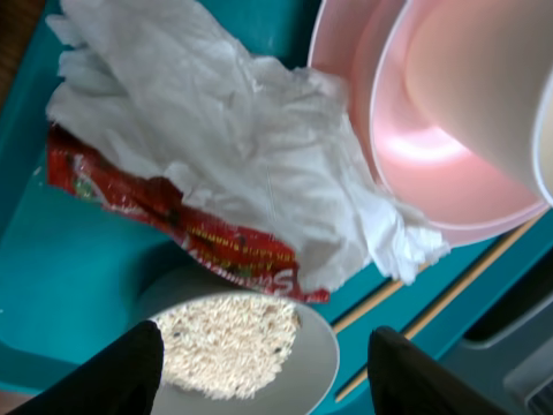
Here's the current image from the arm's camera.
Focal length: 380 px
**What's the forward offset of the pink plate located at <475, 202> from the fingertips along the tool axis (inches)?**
3.5

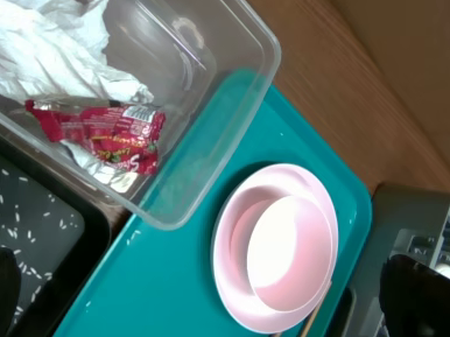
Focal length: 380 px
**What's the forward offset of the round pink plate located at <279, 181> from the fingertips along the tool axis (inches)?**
11.7

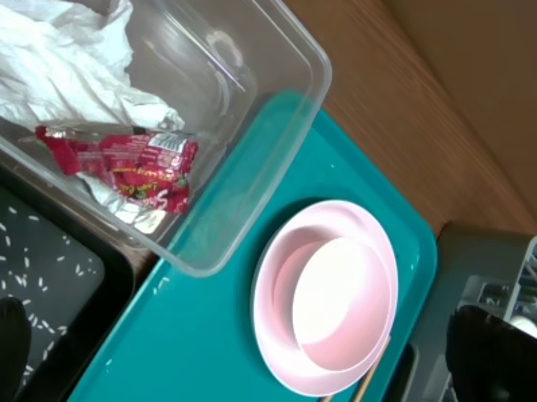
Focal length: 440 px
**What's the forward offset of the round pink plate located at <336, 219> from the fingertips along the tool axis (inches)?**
11.8

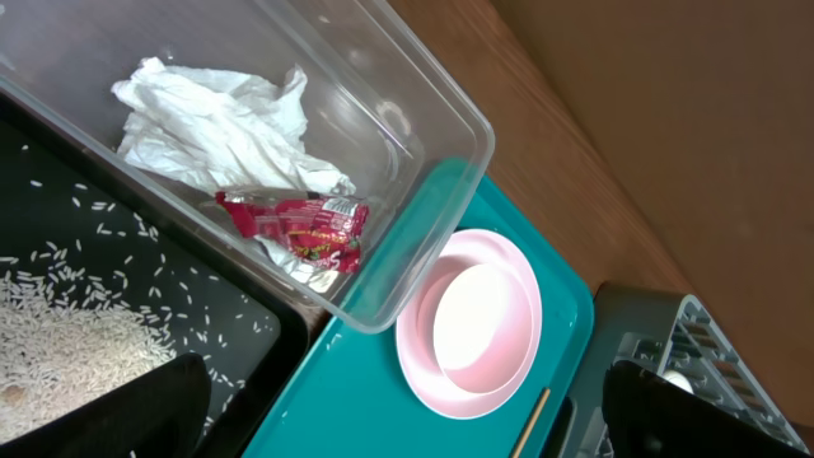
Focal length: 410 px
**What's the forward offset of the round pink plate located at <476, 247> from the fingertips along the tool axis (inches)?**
12.0

